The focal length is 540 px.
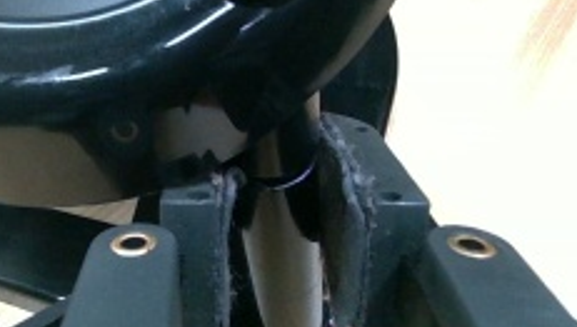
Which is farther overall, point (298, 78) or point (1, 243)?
point (1, 243)

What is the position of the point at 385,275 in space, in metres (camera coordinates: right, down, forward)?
(0.013, 0.016, 0.079)

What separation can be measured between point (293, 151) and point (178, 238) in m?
0.023

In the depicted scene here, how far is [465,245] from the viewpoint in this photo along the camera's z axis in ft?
0.250

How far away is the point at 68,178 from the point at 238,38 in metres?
0.032

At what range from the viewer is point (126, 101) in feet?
0.227

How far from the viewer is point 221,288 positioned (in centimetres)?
8.1

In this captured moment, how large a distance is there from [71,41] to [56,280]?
10.5cm

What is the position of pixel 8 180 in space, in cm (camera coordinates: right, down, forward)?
(-4.1, 0.3, 7.5)

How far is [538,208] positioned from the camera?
17.6 centimetres

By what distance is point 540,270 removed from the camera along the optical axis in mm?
162

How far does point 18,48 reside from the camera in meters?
0.069

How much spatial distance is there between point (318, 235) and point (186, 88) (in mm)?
41

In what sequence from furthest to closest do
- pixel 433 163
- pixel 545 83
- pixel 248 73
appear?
1. pixel 545 83
2. pixel 433 163
3. pixel 248 73

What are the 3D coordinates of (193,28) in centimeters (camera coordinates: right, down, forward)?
(-1.3, -1.8, 6.9)

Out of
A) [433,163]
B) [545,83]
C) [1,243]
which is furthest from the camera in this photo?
[545,83]

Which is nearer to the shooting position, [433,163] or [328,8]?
[328,8]

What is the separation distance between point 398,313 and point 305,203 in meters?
0.023

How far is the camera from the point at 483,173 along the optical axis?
18.6cm

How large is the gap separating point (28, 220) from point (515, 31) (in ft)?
0.666

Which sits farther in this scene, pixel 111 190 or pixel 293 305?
pixel 293 305

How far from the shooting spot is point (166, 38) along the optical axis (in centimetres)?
6.9

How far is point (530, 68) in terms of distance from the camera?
0.716 feet
